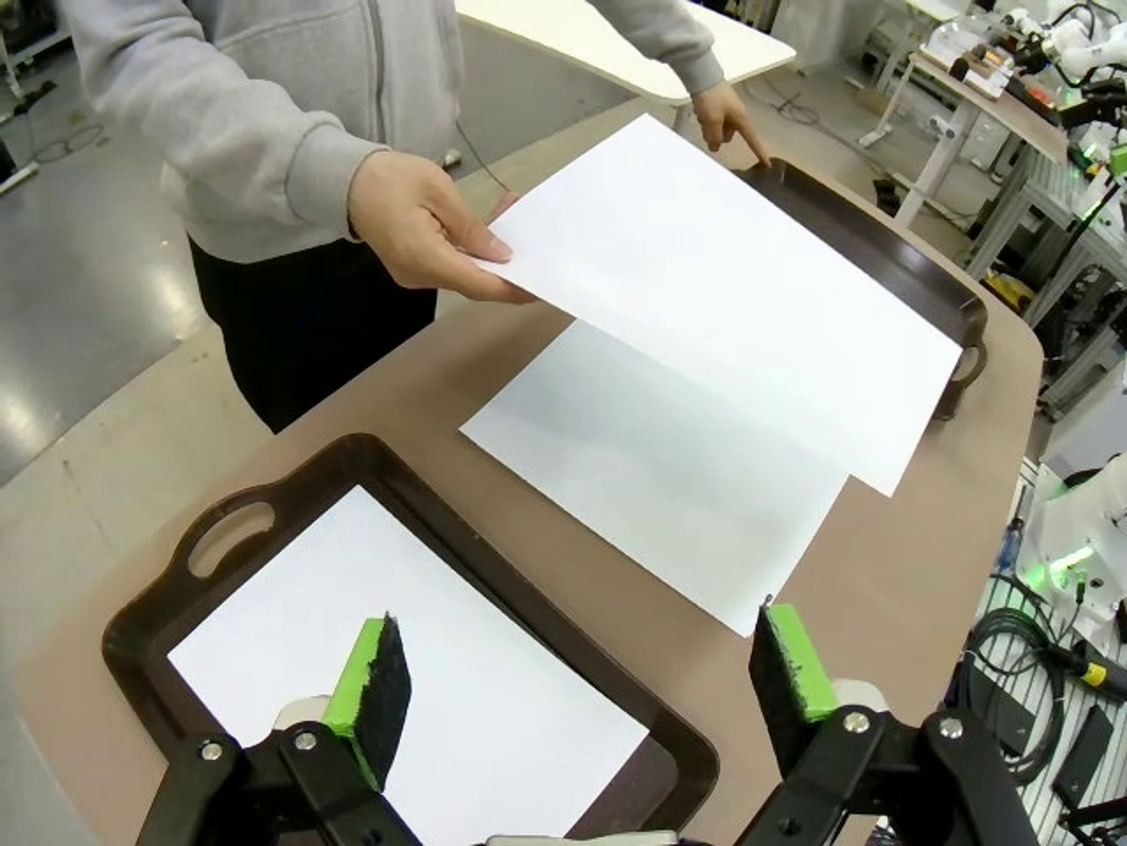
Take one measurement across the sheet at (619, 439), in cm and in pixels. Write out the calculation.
Physical size ~ 30.2 cm
Opposite edges: (519, 374), (799, 557)
Apparent size = sqrt((799 - 519)**2 + (557 - 374)**2) = 334 px
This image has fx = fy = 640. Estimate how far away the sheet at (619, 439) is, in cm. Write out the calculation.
Depth = focal length * physical size / apparent size = 640 * 30.2 / 334 = 57.9 cm
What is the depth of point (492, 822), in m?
0.373
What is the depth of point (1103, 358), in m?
1.660
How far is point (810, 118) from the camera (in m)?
2.924
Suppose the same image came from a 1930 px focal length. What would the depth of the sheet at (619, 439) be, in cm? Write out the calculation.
Depth = focal length * physical size / apparent size = 1930 * 30.2 / 334 = 174.5 cm
